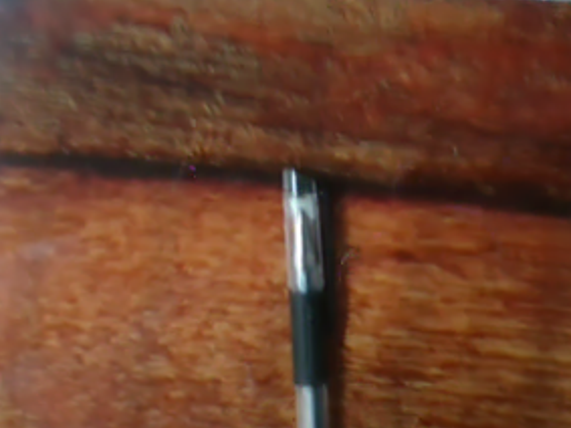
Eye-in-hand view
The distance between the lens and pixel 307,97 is 10.8 in.
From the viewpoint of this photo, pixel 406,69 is 10.6 in away.
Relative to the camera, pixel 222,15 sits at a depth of 10.9 in.
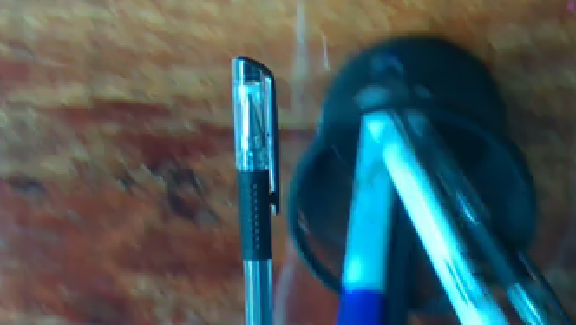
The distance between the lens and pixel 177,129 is 15.6 in.
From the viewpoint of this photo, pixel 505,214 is 11.4 in away.
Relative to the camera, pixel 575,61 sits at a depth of 13.9 in.
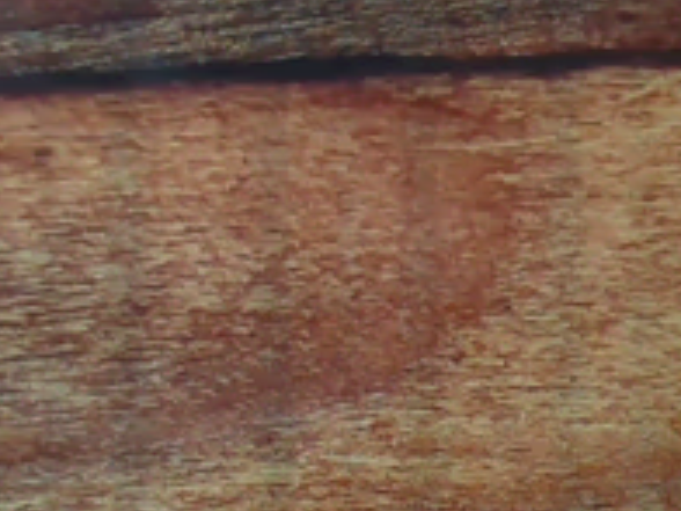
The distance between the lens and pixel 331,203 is 16.8 in.
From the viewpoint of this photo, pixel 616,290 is 16.6 in away.
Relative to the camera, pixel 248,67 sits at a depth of 16.9 in.
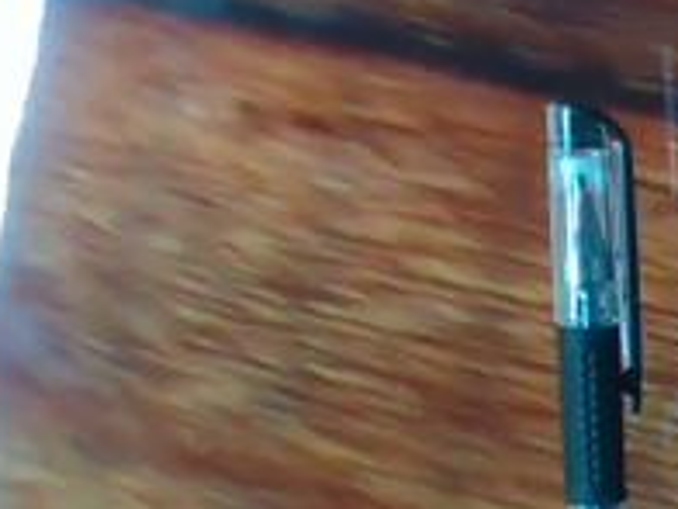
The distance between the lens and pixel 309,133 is 13.2 in.
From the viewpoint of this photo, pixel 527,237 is 12.7 in away.
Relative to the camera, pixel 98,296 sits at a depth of 14.1 in.
